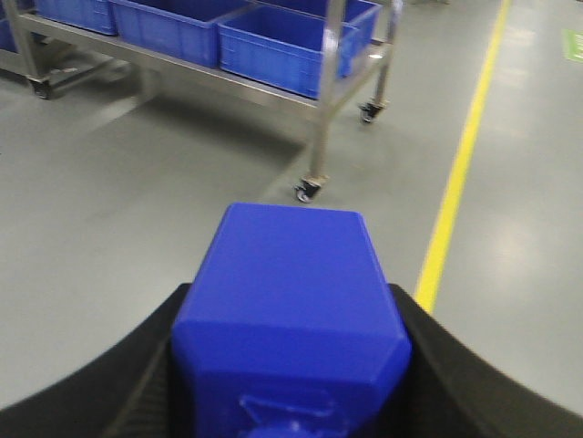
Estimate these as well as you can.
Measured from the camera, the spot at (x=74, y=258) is 1.4 meters away.
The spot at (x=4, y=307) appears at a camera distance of 1.3 meters.
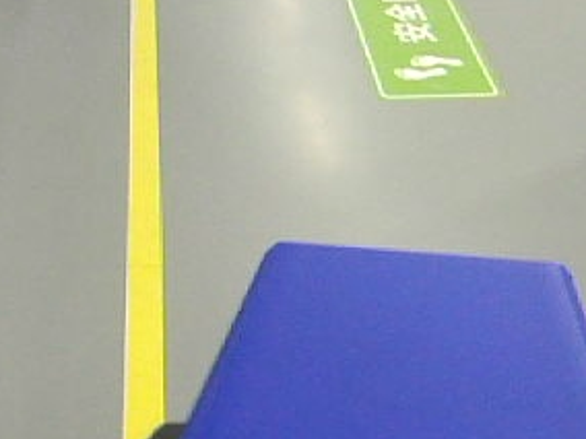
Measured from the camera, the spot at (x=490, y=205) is 1.9 meters away.
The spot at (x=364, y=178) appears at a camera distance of 2.0 meters.
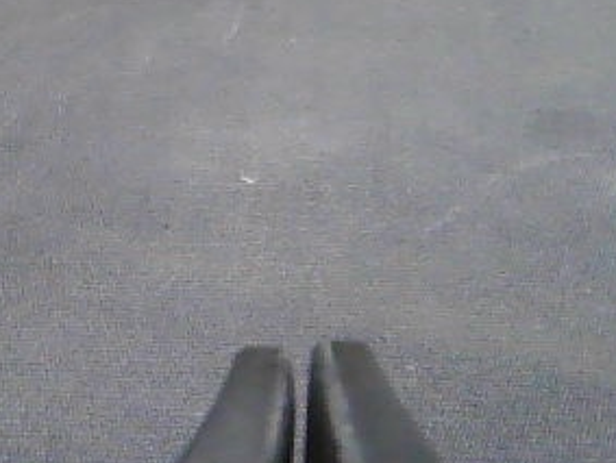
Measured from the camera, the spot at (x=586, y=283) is 0.4 meters away.
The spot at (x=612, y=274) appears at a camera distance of 0.4 meters.
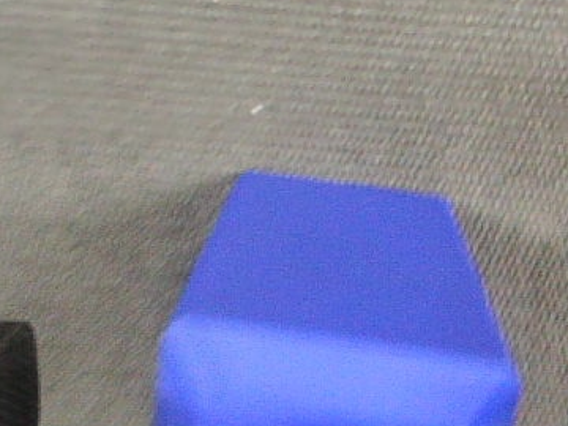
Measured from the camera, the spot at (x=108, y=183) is 0.2 meters away.
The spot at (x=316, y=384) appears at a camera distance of 0.1 meters.
